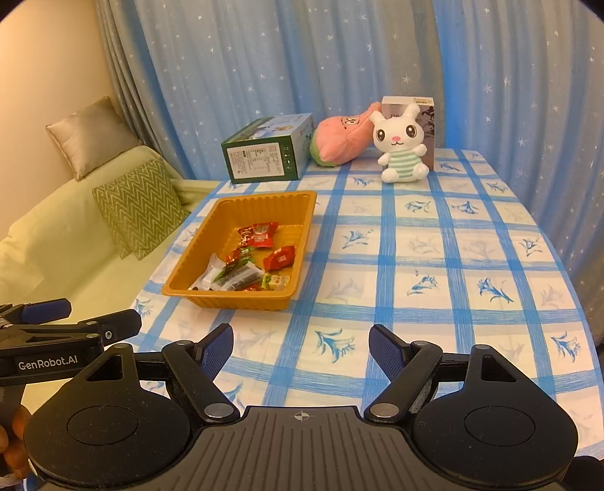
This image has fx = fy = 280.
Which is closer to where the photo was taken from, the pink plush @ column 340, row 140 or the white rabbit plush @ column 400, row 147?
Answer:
the white rabbit plush
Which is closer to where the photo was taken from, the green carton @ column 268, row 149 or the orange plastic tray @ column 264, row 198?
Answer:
the orange plastic tray
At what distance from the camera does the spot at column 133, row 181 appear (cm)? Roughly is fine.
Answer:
114 cm
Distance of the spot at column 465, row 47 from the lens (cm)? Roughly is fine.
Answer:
56 cm
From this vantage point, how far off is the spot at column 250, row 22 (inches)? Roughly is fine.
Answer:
29 in
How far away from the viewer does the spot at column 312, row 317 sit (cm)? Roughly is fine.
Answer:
40 cm
